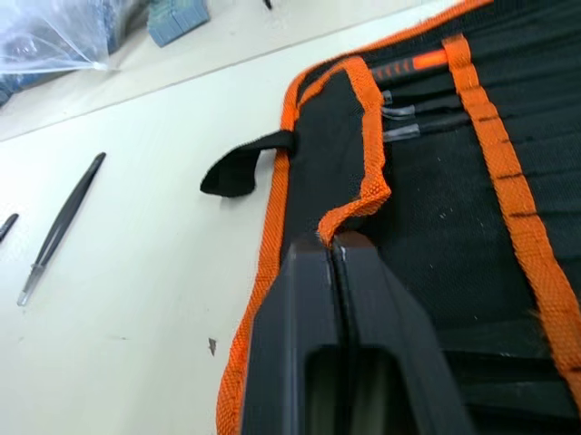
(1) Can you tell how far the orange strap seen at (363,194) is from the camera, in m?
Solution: around 0.125 m
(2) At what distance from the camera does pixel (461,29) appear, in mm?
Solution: around 175 mm
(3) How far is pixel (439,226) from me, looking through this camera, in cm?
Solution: around 12.0 cm
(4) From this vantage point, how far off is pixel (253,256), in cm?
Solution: around 15.5 cm
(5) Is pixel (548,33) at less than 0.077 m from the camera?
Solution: no
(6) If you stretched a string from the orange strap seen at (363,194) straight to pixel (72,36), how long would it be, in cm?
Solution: around 38.2 cm
